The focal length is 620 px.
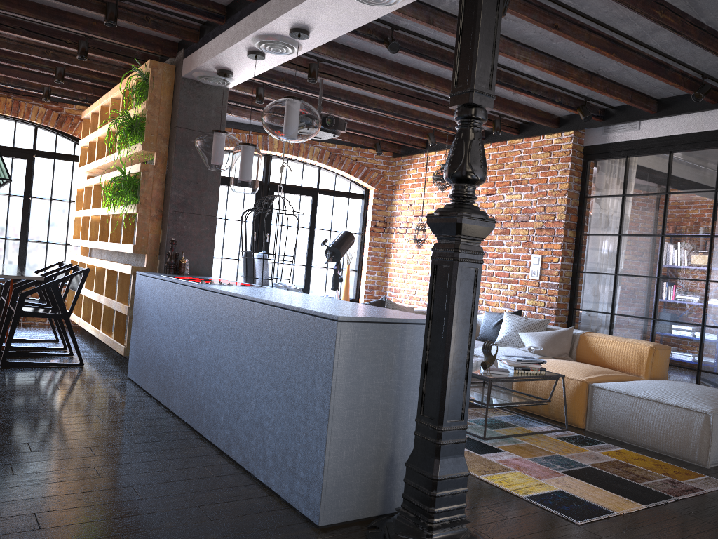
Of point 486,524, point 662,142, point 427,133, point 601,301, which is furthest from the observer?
point 427,133

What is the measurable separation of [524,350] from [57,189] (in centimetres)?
4193

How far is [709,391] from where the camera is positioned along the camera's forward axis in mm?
4315

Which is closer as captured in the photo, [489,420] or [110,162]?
[489,420]

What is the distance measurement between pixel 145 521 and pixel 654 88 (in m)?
4.94

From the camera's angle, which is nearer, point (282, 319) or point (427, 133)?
point (282, 319)

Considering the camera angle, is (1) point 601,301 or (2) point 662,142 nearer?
(2) point 662,142

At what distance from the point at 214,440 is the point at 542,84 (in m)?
3.95

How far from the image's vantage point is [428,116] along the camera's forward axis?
6.63 metres

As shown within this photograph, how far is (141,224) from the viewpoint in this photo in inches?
197

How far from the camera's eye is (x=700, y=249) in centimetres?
526

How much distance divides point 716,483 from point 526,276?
10.6ft

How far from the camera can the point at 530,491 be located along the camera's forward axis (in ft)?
10.1

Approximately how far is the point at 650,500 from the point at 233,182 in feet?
10.1

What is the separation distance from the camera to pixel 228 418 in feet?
10.5

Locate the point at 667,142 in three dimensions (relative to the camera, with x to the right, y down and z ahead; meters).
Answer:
(2.75, -1.16, 5.54)

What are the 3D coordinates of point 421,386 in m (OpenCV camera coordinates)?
(0.24, 0.44, 2.41)

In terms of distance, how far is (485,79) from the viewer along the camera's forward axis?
7.74ft

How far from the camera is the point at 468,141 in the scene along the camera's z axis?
2.34 m

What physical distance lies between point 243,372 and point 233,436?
0.34 meters

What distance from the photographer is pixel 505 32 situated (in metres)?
4.27

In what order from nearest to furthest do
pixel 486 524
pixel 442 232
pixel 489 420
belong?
pixel 442 232
pixel 486 524
pixel 489 420

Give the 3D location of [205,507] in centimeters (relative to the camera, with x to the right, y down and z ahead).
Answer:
(-63, 96, 255)
